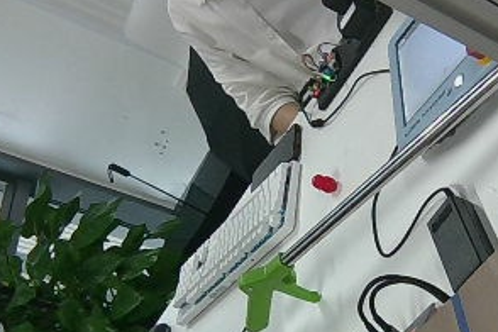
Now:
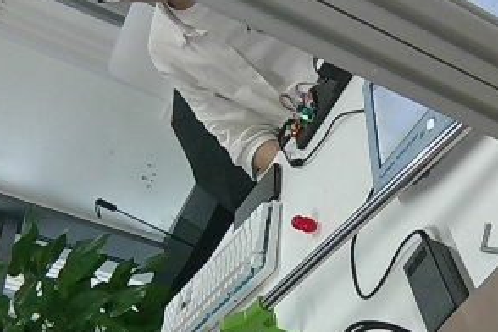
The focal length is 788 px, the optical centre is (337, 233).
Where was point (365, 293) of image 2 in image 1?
[386, 252]
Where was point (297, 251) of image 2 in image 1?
[316, 210]
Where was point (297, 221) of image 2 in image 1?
[317, 180]
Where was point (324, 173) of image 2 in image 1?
[346, 133]
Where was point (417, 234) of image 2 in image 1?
[442, 192]
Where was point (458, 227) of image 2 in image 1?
[483, 185]
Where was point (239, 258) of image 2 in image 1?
[257, 218]
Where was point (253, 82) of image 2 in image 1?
[272, 43]
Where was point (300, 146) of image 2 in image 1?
[321, 106]
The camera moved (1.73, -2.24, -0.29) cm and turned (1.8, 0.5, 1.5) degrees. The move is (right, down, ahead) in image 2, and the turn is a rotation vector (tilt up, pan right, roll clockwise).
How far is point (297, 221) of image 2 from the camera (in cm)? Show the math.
Match in image 1: (317, 180)
Lens distortion: small
Corrected for the turn = (317, 180) rotated by (-1.8, -0.5, -1.5) degrees = (309, 205)
Disparity in y = 205 - 221 = -16 px
Pixels from centre = 205 - 233 = -28 px
Depth = (focal length × move down - pixels from centre × move ahead) / disparity = (788 × (-2.24) - (-28) × (-0.29)) / (-16) = (-1765.12 - 8.12) / (-16) = -1773.24 / (-16) = 110.8 cm
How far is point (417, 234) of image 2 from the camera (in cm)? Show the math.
Match in image 1: (442, 192)
Lens distortion: small
Corrected for the turn = (442, 192) rotated by (-1.8, -0.5, -1.5) degrees = (434, 214)
Disparity in y = 214 - 234 = -20 px
Pixels from centre = 214 - 233 = -19 px
Depth = (focal length × move down - pixels from centre × move ahead) / disparity = (788 × (-2.24) - (-19) × (-0.29)) / (-20) = (-1765.12 - 5.51) / (-20) = -1770.63 / (-20) = 88.5 cm
